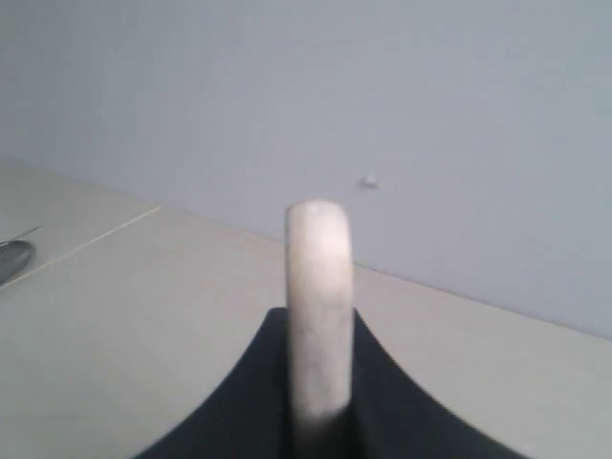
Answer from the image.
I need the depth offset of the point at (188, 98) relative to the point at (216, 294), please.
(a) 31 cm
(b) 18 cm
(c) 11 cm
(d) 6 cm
(c) 11 cm

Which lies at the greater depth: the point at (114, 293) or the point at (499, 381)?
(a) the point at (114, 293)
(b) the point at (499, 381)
(a) the point at (114, 293)

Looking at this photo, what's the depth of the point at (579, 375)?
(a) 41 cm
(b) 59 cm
(a) 41 cm

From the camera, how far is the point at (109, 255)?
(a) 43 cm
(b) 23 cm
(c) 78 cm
(c) 78 cm

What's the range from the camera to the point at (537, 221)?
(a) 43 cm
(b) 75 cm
(a) 43 cm

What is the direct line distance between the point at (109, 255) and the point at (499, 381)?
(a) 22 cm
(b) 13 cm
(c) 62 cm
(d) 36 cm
(c) 62 cm

